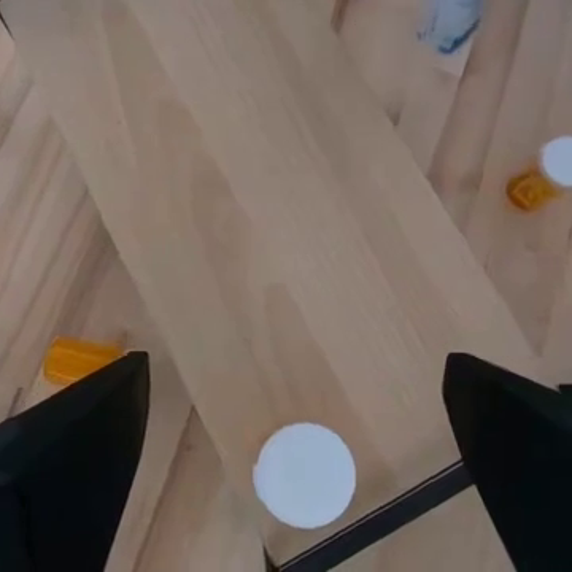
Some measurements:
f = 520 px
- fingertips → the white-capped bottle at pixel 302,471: 13.5 cm
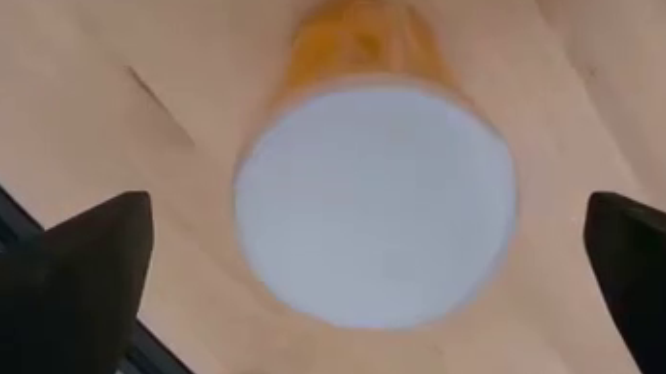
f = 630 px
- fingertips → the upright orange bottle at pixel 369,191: 1.8 cm
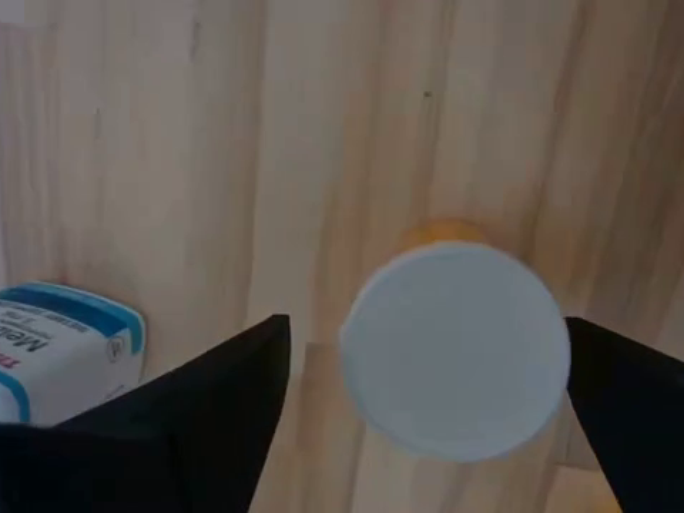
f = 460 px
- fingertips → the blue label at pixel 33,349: 11.2 cm
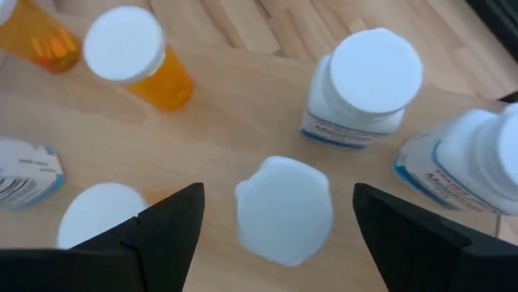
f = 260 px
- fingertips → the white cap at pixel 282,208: 0.7 cm
